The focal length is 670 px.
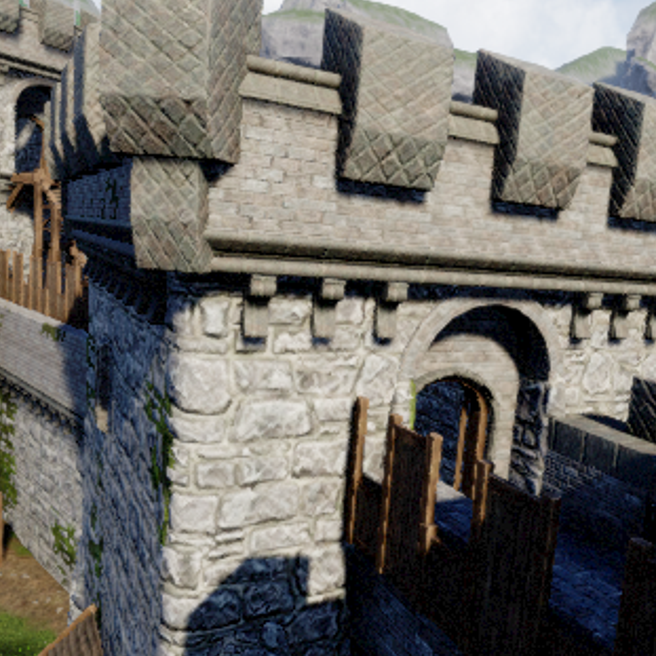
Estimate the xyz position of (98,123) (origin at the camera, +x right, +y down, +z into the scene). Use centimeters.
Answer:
(-313, -283, 974)

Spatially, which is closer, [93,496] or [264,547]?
[264,547]

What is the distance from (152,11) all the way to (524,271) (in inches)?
248

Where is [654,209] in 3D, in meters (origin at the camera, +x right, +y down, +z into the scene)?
(5.55, -2.00, 10.94)

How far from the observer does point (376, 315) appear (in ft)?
32.4

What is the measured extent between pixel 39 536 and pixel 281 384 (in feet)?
75.9

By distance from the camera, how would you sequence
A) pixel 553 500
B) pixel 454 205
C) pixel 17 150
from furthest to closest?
pixel 17 150
pixel 454 205
pixel 553 500

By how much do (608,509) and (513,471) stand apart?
226cm

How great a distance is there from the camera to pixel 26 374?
1077 inches

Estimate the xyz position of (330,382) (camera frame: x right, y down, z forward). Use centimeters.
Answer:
(7, 79, 982)

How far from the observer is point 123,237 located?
10218 millimetres

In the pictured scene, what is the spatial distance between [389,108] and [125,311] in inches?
256

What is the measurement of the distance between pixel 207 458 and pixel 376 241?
371 cm

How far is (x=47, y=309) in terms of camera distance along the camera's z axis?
89.0ft

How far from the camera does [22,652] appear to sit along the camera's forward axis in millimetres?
23024

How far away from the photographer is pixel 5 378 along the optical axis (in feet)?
99.9

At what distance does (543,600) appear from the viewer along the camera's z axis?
6.32 metres

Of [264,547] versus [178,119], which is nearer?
[178,119]

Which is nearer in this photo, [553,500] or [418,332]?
[553,500]

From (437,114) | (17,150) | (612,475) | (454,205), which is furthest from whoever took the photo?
(17,150)

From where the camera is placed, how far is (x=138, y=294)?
11391mm

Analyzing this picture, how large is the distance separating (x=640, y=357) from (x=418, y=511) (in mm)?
6688

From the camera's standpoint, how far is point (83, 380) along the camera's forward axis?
23.0 metres
